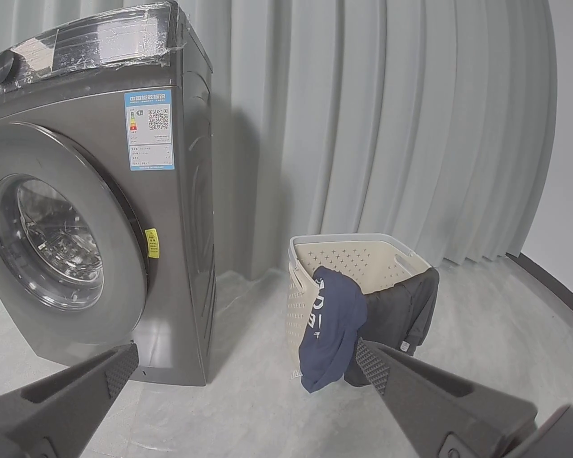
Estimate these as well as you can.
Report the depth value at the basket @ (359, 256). Roughly 80.2 cm.
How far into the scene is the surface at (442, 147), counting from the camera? That's 95.3 cm.
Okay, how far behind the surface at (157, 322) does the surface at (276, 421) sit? By about 9.7 cm.
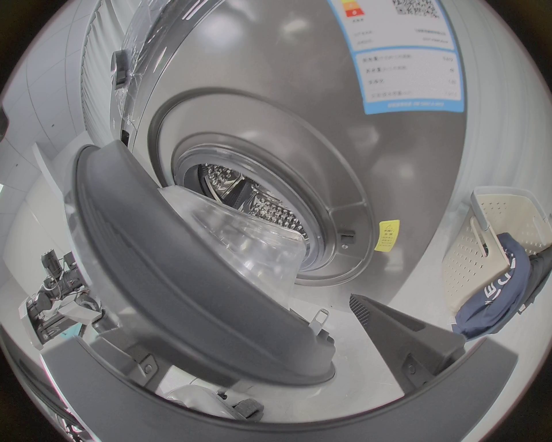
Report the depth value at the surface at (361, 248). Roughly 17.3 cm.
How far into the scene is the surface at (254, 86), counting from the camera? That's 8.4 cm.
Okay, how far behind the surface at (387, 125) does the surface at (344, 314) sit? By about 39.8 cm.
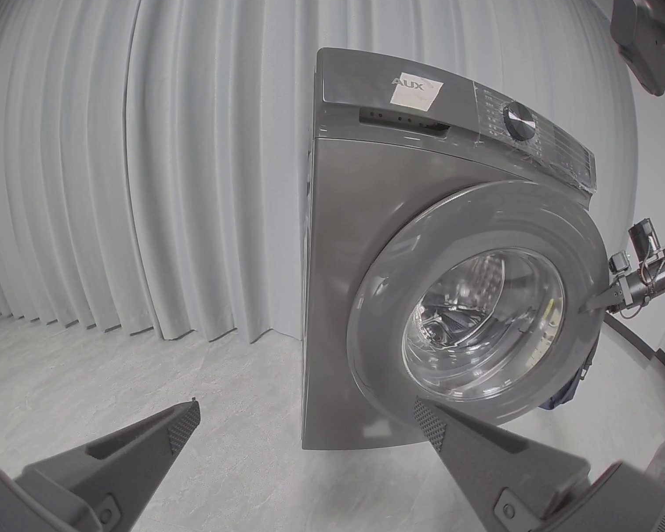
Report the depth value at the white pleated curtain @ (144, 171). Roughly 61.5 cm.
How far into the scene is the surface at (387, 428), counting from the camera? That's 49.0 cm.
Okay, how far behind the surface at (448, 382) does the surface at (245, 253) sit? By about 35.6 cm.
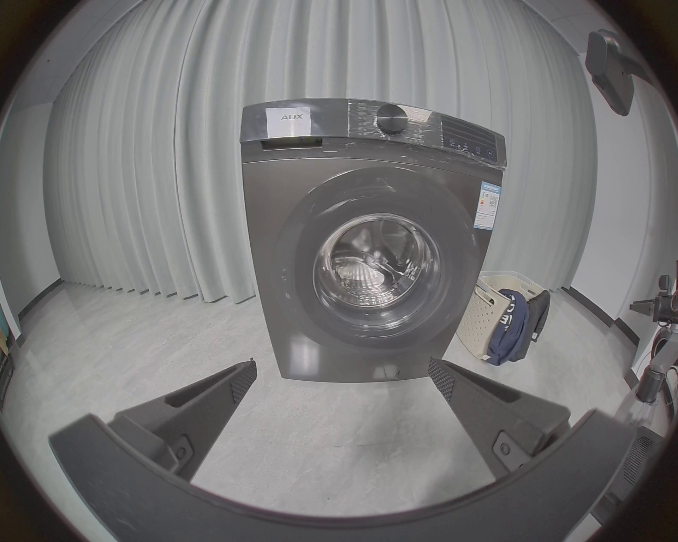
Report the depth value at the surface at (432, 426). Roughly 45.9 cm.
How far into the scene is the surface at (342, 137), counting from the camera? That's 29.1 cm.
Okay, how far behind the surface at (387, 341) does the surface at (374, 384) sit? By about 15.2 cm.
